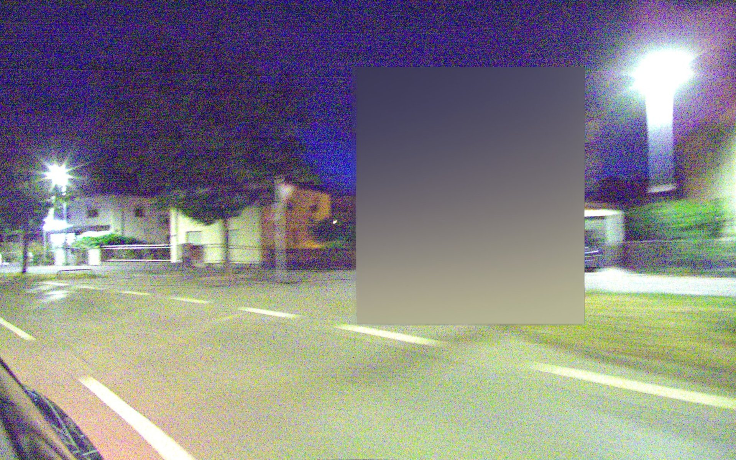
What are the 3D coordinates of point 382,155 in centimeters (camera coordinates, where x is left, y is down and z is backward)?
(-108, -387, -2063)

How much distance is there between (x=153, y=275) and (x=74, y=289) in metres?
4.99

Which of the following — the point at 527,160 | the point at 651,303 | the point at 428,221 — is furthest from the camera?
the point at 428,221

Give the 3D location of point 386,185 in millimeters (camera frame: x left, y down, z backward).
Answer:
(-1325, -2251, -20516)

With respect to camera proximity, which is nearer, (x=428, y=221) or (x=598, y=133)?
(x=598, y=133)

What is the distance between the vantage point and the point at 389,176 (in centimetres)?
2049

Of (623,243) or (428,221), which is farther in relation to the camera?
(428,221)

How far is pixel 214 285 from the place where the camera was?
12.9 metres

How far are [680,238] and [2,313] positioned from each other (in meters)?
19.3

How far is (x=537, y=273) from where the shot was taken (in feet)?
42.0

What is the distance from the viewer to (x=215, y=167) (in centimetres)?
1491

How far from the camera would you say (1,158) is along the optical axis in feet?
58.9

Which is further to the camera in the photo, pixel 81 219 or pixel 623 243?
pixel 81 219

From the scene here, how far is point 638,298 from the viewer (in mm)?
6652

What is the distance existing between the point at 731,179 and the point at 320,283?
16.7 meters

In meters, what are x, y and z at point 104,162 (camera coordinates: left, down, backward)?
(24.74, -6.17, -36.77)

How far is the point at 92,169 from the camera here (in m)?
37.0

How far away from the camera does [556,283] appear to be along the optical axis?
10.5 meters

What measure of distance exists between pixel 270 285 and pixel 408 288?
482 cm

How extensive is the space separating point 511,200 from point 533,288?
8.88m

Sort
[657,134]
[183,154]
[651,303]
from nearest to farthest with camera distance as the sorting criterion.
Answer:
[651,303], [657,134], [183,154]

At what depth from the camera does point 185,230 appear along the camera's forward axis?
30230 millimetres

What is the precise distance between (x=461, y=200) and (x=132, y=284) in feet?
47.4
